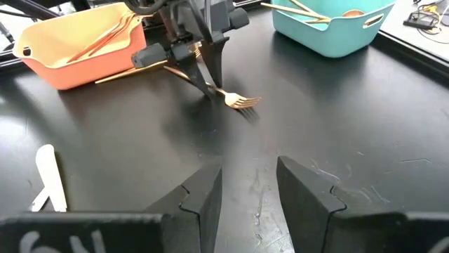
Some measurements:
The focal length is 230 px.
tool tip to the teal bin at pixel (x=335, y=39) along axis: 31.3 cm.
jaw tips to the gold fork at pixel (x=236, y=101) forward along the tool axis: 25.0 cm.
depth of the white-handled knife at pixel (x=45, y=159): 29.4 cm.
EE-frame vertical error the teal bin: 6.1 cm up.
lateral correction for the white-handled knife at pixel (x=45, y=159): Left.
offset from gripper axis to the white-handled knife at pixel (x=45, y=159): 24.9 cm left, 8.6 cm down.
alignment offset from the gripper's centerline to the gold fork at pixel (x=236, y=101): 0.1 cm right, 3.1 cm down.
